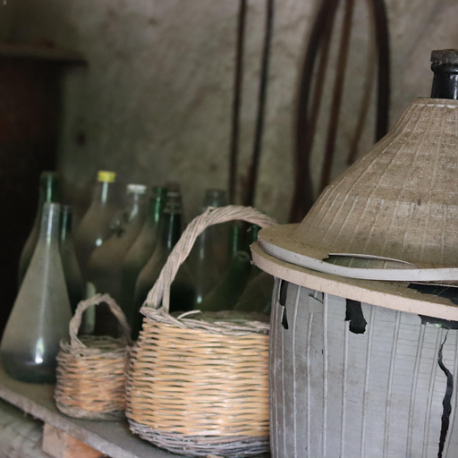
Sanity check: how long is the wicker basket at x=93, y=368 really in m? 0.20
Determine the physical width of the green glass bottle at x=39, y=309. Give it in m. 0.10
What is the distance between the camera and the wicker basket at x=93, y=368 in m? 1.94
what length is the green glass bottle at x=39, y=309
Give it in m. 0.31
